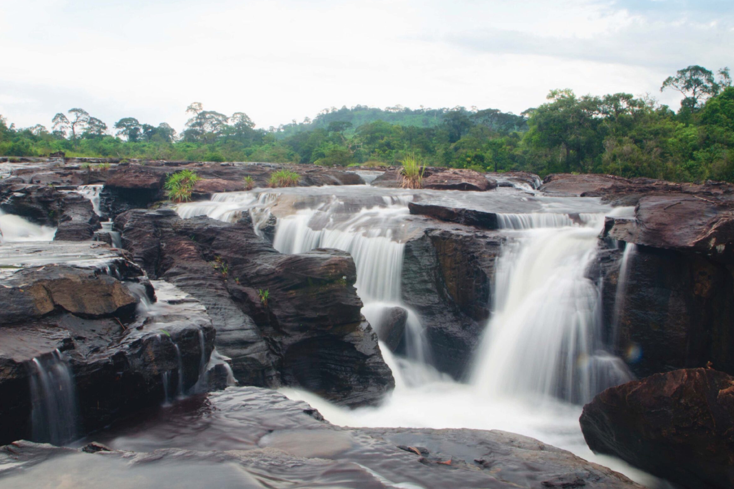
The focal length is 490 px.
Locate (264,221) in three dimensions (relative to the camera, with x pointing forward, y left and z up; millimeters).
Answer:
(11990, 2522, 558)

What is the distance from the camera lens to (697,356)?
7.04 m

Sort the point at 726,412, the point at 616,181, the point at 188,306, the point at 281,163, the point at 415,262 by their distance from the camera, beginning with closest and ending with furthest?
the point at 726,412 → the point at 188,306 → the point at 415,262 → the point at 616,181 → the point at 281,163

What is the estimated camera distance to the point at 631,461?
519 centimetres

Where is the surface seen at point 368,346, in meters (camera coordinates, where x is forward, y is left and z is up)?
(7.33, -0.02, -1.52)

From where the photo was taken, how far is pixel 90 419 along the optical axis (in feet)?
13.8

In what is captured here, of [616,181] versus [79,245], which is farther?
[616,181]

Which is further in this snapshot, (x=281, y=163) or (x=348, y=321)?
(x=281, y=163)

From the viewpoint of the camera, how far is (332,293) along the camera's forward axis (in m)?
7.35

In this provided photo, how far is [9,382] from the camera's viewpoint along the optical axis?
12.0ft

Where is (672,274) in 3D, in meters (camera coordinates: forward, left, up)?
(7.22, -4.41, -0.43)

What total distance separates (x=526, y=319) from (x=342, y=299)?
3.15 meters

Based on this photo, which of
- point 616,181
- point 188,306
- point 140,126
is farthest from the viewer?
point 140,126

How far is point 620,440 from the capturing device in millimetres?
5165

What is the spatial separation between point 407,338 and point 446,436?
4341 mm

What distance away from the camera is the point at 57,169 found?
17534 millimetres

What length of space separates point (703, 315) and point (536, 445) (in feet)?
13.7

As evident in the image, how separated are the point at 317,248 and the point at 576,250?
14.8 feet

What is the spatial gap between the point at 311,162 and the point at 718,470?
147ft

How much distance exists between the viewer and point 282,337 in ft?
23.4

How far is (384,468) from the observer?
129 inches

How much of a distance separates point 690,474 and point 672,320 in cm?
294
